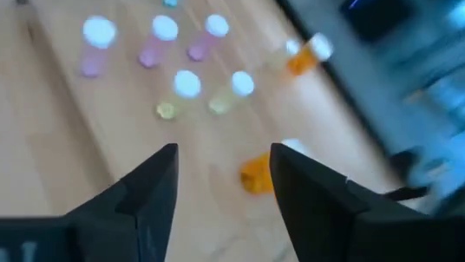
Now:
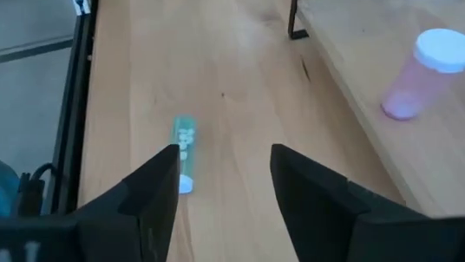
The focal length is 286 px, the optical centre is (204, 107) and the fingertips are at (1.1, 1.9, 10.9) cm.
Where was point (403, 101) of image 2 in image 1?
[89, 64]
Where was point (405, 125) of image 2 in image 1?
[93, 80]
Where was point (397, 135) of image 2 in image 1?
[88, 90]
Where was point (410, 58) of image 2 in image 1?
[84, 38]
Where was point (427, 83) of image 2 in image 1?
[95, 54]
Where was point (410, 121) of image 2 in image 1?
[97, 78]
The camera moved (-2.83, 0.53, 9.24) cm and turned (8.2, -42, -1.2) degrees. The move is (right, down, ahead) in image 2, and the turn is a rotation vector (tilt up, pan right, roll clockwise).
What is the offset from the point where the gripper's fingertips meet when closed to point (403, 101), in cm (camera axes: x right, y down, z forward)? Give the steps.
In image 1: (89, 64)
Lens distortion: small
With the camera's turn undone = (89, 64) rotated by (-8.2, 42, 1.2) degrees = (310, 107)
Parallax in x = 310 - 403 = -93 px
Pixels from centre = 310 - 204 = 106 px
Depth = (focal length · move right - pixels from centre · move ahead) / parallax = (286 · (-2.83) - 106 · 9.24) / (-93) = (-809.38 - 979.44) / (-93) = -1788.82 / (-93) = 19.2 cm
Right of the camera = (x - centre x) · depth / focal length = (403 - 204) · 19.2 / 286 = 13.4 cm
Down from the camera = (y - centre y) · depth / focal length = (101 - 107) · 19.2 / 286 = -0.4 cm
Offset = (right, down, depth) - fingertips = (13.4, -0.4, 19.2) - (1.1, 1.9, 10.9) = (12.3, -2.3, 8.3) cm
Would closing now pinch that exact spot? no
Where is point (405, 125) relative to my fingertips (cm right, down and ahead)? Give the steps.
In image 1: (93, 80)
Lens distortion: small
With the camera's turn undone = (93, 80) rotated by (-8.2, 42, 1.2) degrees = (313, 123)
Parallax in x = 313 - 405 = -92 px
Pixels from centre = 313 - 204 = 109 px
Depth = (focal length · move right - pixels from centre · move ahead) / parallax = (286 · (-2.83) - 109 · 9.24) / (-92) = (-809.38 - 1007.16) / (-92) = -1816.54 / (-92) = 19.7 cm
Right of the camera ≈ 14.0 cm
Down from the camera ≈ 1.2 cm
Offset = (right, down, depth) - fingertips = (14.0, 1.2, 19.7) - (1.1, 1.9, 10.9) = (12.9, -0.7, 8.8) cm
Would closing now pinch that exact spot? no
